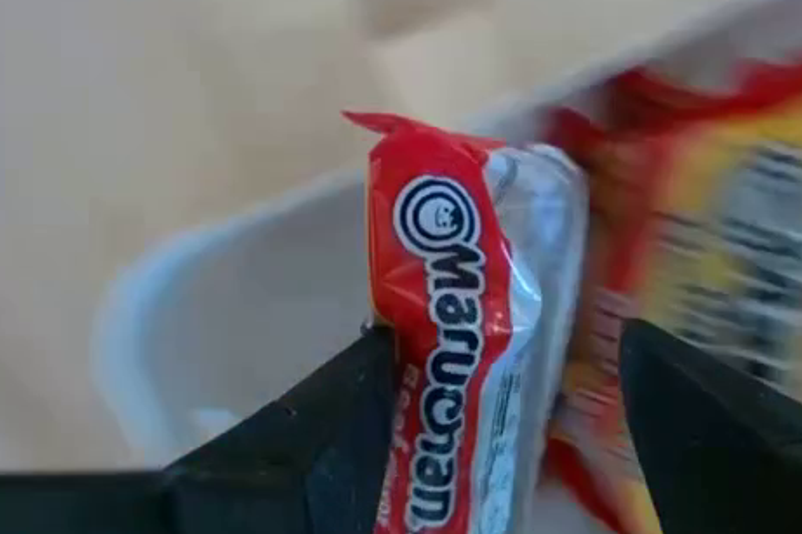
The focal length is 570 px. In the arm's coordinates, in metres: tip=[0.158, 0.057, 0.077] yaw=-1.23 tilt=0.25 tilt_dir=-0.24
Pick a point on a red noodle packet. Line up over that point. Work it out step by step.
Red noodle packet: at (460, 380)
Where the gripper would land: (504, 358)
Gap right in the picture ≈ -0.010 m
Gap up in the picture ≈ -0.002 m
Picture right, in the arm's axes = (cos(yaw), sin(yaw)) = (cos(-1.23), sin(-1.23)) = (0.334, -0.942)
Picture up, in the arm's axes = (-sin(yaw), cos(yaw)) = (0.942, 0.334)
Move = gap right × picture right + gap up × picture up = -0.010 × (0.334, -0.942) + (-0.002) × (0.942, 0.334) = (-0.005, 0.009) m
New position = tip + move = (0.158, 0.057) + (-0.005, 0.009) = (0.153, 0.066) m
Length of the move = √((-0.005)² + 0.009²) = 0.010 m
Already lined up (within 0.02 m)? 0.010 < 0.02, so yes
